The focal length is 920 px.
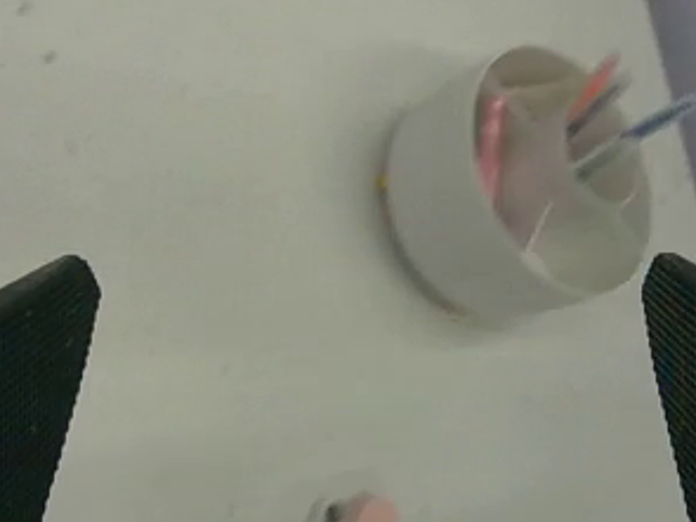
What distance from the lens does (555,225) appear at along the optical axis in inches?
19.76

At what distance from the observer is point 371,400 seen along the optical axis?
0.507 m

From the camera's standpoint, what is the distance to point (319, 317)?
1.644ft

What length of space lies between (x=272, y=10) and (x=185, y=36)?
0.065 m

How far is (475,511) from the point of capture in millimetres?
530

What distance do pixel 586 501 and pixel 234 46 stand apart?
1.157 feet

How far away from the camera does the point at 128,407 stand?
1.406 feet

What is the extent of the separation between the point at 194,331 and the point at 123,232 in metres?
0.059

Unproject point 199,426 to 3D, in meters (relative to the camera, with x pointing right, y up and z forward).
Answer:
(-0.069, -0.077, 0.446)

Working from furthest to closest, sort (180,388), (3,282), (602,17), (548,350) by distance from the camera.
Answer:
(602,17)
(548,350)
(180,388)
(3,282)

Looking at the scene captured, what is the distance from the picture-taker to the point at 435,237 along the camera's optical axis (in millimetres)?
501

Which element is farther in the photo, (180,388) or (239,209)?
(239,209)

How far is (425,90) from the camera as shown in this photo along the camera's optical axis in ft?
1.949

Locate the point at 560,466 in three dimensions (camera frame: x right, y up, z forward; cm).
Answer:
(13.2, -12.7, 57.8)

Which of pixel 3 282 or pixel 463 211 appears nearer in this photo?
pixel 3 282

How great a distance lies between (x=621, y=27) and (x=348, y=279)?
0.391 meters

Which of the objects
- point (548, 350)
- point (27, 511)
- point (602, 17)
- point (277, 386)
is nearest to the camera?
point (27, 511)

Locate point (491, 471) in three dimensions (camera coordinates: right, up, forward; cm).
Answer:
(8.4, -12.1, 54.4)

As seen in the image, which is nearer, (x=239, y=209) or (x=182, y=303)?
(x=182, y=303)

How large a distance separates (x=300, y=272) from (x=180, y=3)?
16.0 centimetres

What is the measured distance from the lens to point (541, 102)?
512 mm

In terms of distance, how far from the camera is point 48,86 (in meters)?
0.443

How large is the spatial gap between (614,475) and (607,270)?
162 mm
